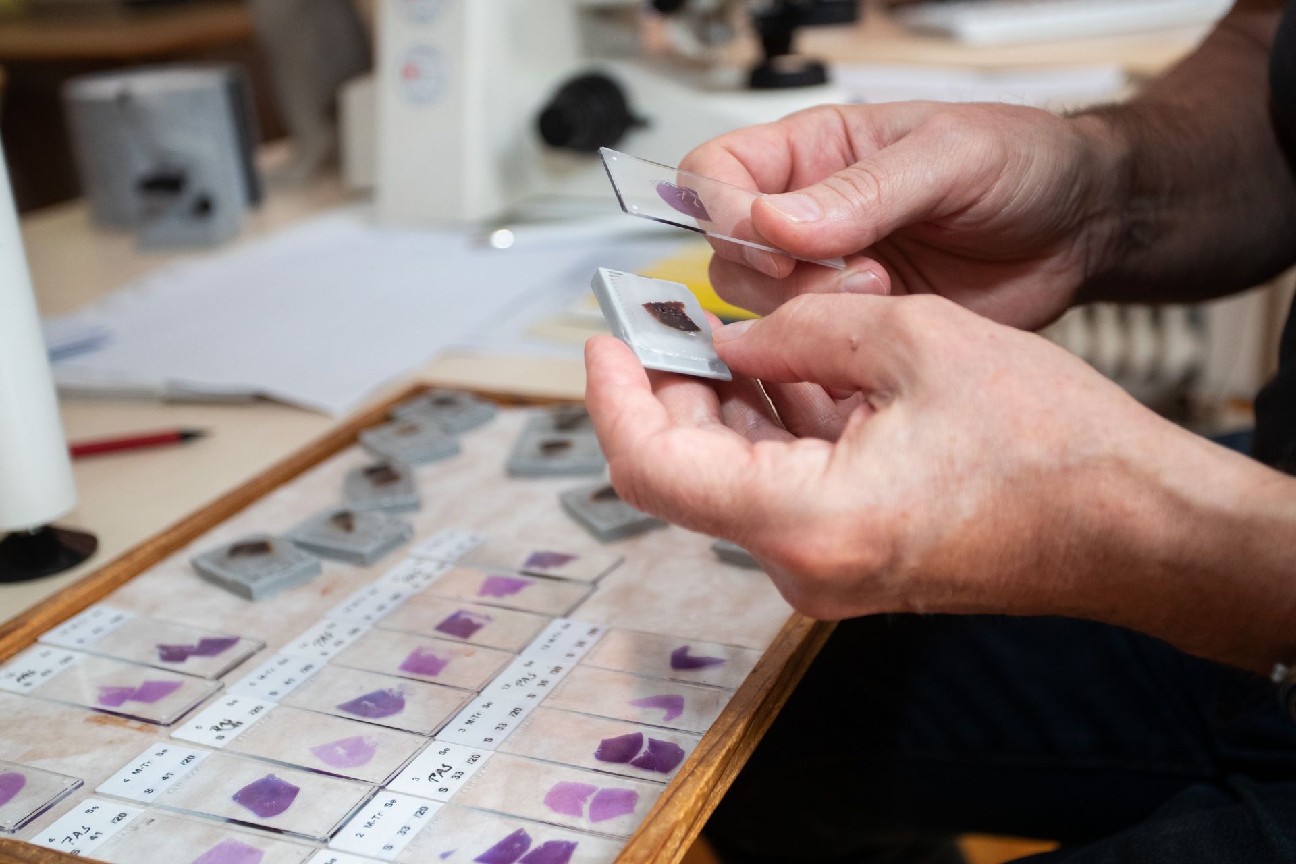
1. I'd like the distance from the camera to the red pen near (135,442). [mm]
Roughly 824 mm.
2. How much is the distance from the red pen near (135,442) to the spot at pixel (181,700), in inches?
Roughly 8.5 in.
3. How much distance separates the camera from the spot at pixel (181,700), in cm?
Roughly 64.5 cm.
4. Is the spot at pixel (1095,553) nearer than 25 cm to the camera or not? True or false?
False.
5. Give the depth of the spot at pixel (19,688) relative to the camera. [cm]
Roughly 65.5 cm.
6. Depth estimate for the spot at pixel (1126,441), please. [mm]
Roughly 603 mm.
